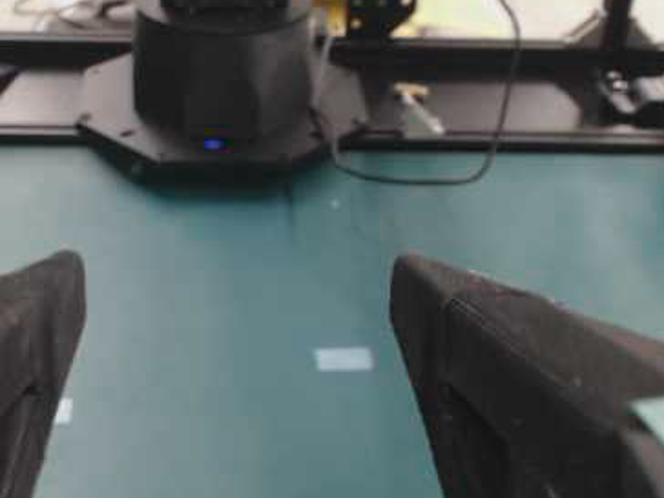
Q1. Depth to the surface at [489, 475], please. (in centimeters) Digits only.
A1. 13.2

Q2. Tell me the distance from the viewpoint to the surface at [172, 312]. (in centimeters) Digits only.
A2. 62.4

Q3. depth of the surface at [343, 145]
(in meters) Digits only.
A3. 0.794

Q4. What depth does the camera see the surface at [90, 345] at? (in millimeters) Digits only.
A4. 593

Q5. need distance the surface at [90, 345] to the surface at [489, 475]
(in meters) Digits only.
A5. 0.484

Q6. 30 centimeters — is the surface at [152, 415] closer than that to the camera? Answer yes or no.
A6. No

